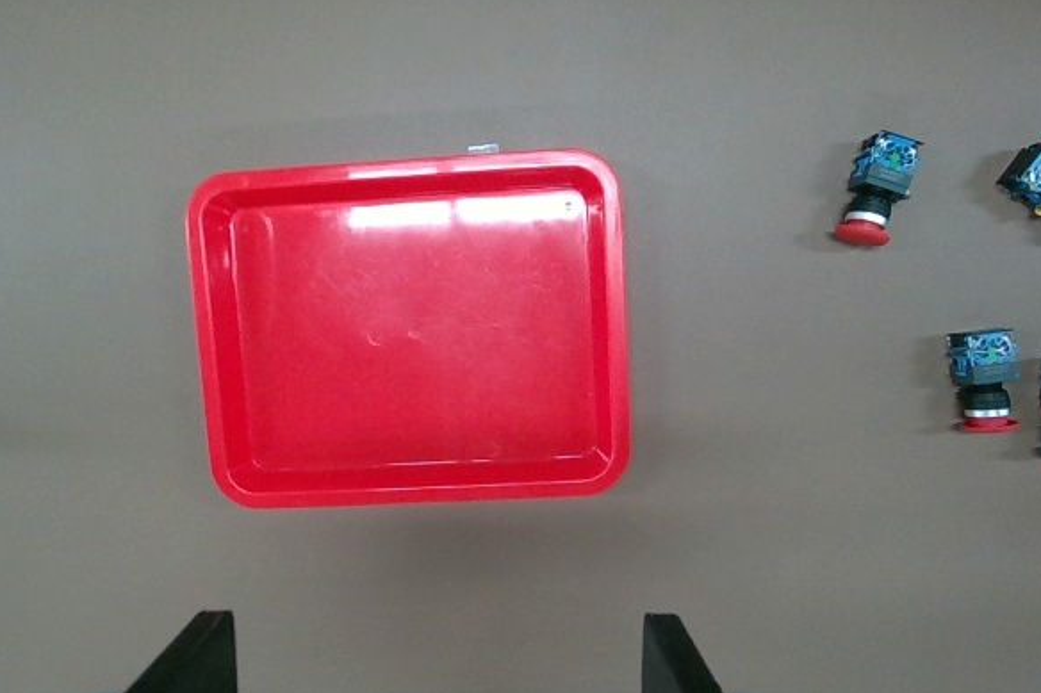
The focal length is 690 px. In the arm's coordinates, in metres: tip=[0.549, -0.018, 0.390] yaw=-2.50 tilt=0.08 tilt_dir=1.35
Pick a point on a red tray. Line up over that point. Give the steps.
Red tray: pixel (223, 467)
Spot straight below the gripper: (502, 373)
Gap right in the image: about -0.228 m
Gap up in the image: about -0.071 m
Image right, in the arm's axes = (cos(yaw), sin(yaw)) = (cos(-2.50), sin(-2.50)) = (-0.801, -0.598)
Image up, in the arm's axes = (-sin(yaw), cos(yaw)) = (0.598, -0.801)
Move = gap right * image right + gap up * image up = -0.228 * (-0.801, -0.598) + (-0.071) * (0.598, -0.801) = (0.140, 0.193) m
New position = tip + move = (0.549, -0.018) + (0.140, 0.193) = (0.689, 0.175) m
Distance to move = sqrt(0.140^2 + 0.193^2) = 0.238 m
Already lined up (within 0.02 m)? 0.238 >= 0.02, so no
